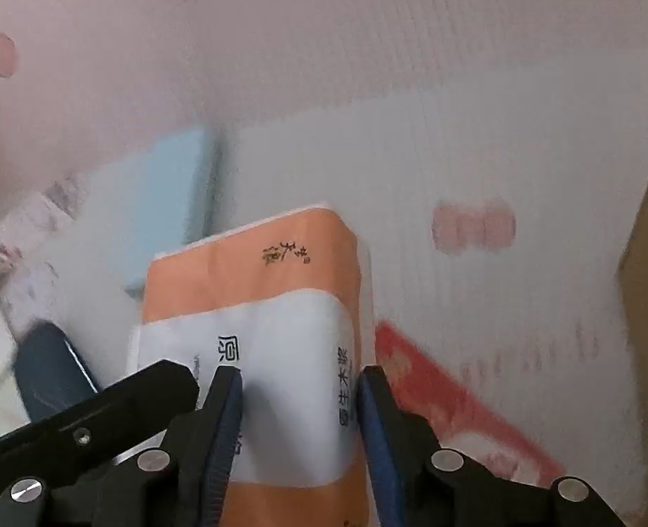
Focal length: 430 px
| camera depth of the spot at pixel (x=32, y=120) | 17.0 in |
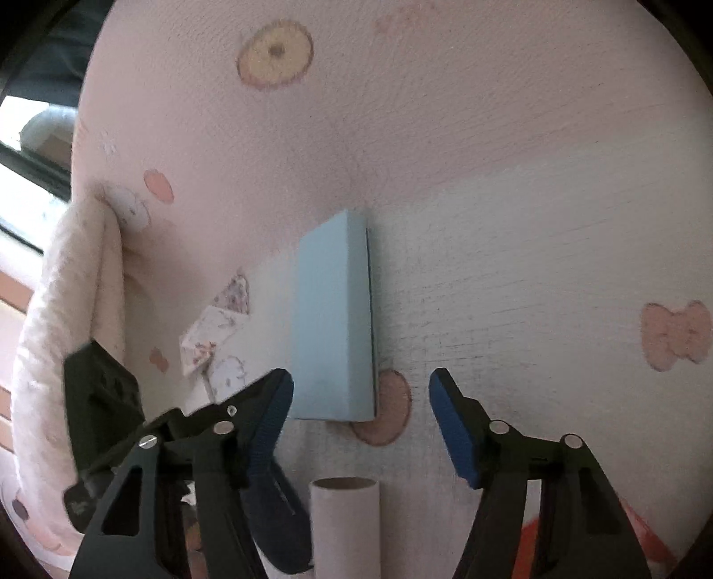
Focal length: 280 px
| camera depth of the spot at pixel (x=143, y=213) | 13.4 in |
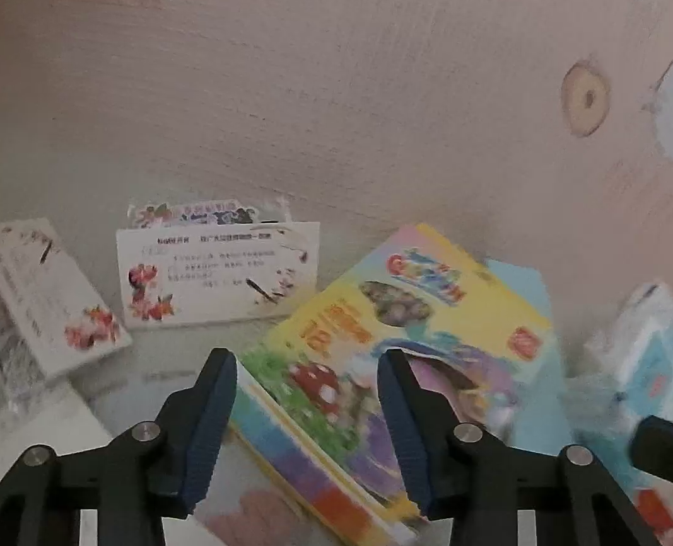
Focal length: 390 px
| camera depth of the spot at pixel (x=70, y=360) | 6.8 in |
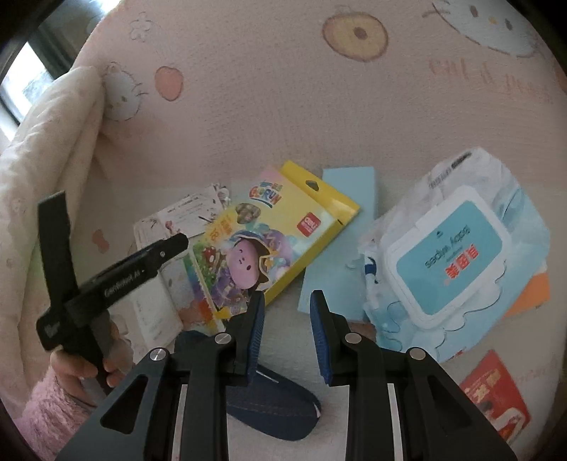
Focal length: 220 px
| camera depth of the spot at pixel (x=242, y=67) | 8.4 in |
